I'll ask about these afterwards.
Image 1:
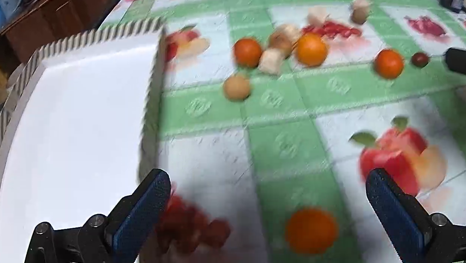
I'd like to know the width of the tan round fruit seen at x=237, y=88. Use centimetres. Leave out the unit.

2.5

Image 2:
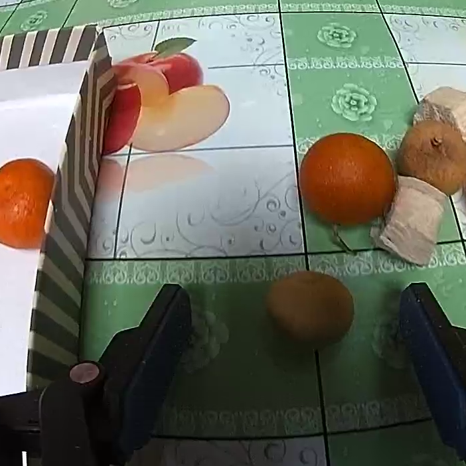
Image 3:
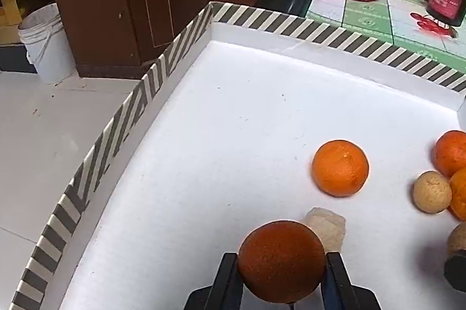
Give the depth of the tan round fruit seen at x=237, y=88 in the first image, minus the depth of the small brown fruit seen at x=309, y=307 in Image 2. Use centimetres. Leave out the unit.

8.7

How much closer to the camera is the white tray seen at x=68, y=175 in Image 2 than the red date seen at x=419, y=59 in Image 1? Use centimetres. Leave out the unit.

12.2

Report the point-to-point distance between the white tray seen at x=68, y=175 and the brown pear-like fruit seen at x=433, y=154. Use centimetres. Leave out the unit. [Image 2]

12.0

